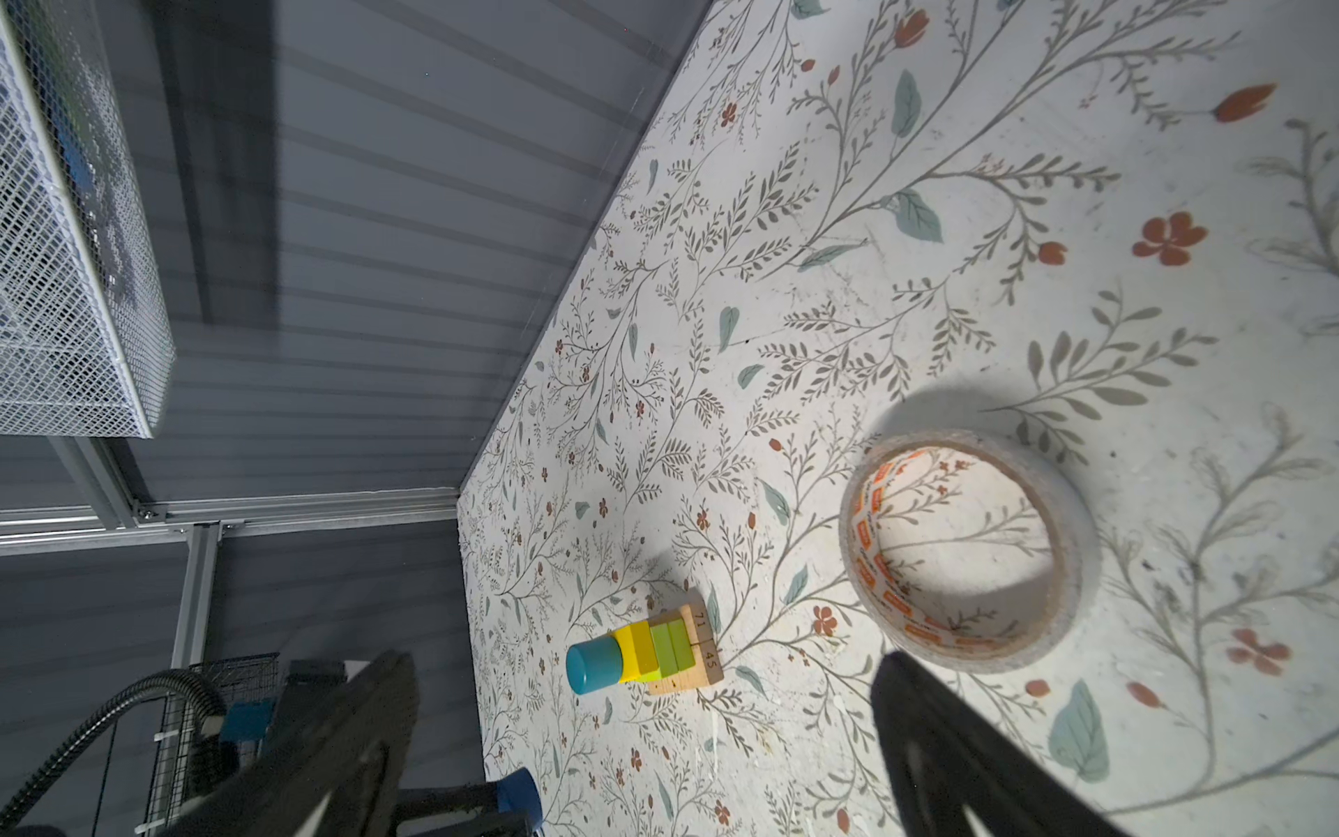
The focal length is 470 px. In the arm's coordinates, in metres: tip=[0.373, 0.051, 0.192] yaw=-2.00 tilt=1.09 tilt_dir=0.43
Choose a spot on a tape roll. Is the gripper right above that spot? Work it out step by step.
Tape roll: pixel (969, 533)
Where the gripper would land: (992, 572)
Offset right in the picture: about -0.007 m
Offset up in the picture: about 0.015 m
Picture right, in the arm's axes = (cos(yaw), sin(yaw)) = (cos(-2.00), sin(-2.00)) = (-0.416, -0.909)
Picture up, in the arm's axes = (-sin(yaw), cos(yaw)) = (0.909, -0.416)
Move = offset right * picture right + offset up * picture up = -0.007 * (-0.416, -0.909) + 0.015 * (0.909, -0.416) = (0.017, 0.000) m
Goal = tip + move = (0.373, 0.051) + (0.017, 0.000) = (0.390, 0.051) m
Length of the move = sqrt(0.017^2 + 0.000^2) = 0.017 m
Lined up (within 0.02 m)? 0.017 < 0.02, so yes
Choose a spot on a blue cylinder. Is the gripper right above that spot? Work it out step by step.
Blue cylinder: pixel (593, 658)
Where the gripper would land: (992, 572)
Offset right in the picture: about -0.203 m
Offset up in the picture: about -0.070 m
Picture right, in the arm's axes = (cos(yaw), sin(yaw)) = (cos(-2.00), sin(-2.00)) = (-0.416, -0.909)
Picture up, in the arm's axes = (-sin(yaw), cos(yaw)) = (0.909, -0.416)
Move = offset right * picture right + offset up * picture up = -0.203 * (-0.416, -0.909) + (-0.070) * (0.909, -0.416) = (0.021, 0.214) m
Goal = tip + move = (0.373, 0.051) + (0.021, 0.214) = (0.394, 0.265) m
Length of the move = sqrt(0.021^2 + 0.214^2) = 0.215 m
Lined up (within 0.02 m)? 0.215 >= 0.02, so no
